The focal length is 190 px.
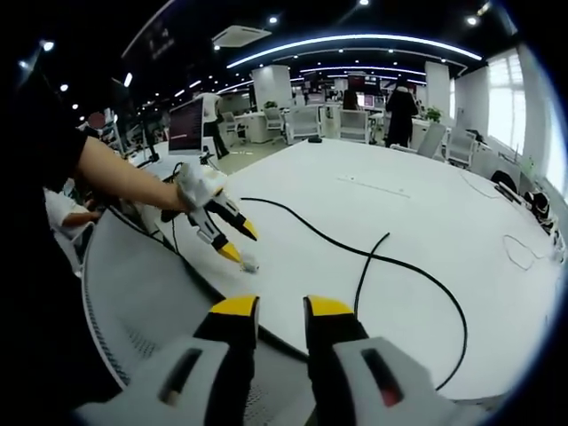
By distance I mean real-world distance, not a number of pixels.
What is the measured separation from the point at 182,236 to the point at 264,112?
4250mm

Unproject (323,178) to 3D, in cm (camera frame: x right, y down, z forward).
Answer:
(15.2, -14.2, 70.6)

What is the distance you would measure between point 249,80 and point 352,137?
16.470 feet

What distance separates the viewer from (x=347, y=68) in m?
4.353

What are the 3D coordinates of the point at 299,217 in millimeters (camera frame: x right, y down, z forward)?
(42, 7, 514)

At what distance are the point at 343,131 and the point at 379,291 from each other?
273.0cm

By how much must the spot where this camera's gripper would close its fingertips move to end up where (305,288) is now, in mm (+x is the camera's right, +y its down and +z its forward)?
(37, 76, 207)

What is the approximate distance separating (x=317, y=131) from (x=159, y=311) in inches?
124.19

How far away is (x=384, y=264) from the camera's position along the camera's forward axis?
348 millimetres

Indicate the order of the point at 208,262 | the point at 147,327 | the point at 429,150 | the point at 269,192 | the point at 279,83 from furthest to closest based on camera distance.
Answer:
1. the point at 279,83
2. the point at 429,150
3. the point at 269,192
4. the point at 208,262
5. the point at 147,327

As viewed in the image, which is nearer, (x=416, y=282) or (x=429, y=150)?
(x=416, y=282)

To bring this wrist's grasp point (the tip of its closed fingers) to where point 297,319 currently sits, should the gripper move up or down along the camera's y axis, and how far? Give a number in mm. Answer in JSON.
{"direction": "down", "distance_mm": 114}

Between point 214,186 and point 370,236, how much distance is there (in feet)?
1.199

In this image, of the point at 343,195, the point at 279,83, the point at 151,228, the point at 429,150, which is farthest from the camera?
the point at 279,83

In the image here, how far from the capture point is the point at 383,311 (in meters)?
0.264

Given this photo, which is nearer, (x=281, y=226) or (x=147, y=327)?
(x=147, y=327)

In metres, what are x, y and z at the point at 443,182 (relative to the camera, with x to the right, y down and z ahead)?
(0.718, -0.149, 0.610)

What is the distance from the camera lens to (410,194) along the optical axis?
555 millimetres

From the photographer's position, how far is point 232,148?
4.576 metres

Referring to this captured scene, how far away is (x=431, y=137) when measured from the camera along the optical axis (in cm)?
104.5

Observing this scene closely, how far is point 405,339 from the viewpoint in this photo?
209 mm

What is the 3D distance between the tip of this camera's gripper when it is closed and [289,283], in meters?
0.232

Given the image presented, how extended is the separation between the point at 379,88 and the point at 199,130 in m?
3.218

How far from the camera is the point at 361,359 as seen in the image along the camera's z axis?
1.87 inches

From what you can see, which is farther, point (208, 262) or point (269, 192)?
point (269, 192)

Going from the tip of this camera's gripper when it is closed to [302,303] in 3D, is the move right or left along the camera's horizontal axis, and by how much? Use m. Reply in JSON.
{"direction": "right", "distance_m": 0.028}

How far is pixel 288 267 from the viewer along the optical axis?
37.9 cm
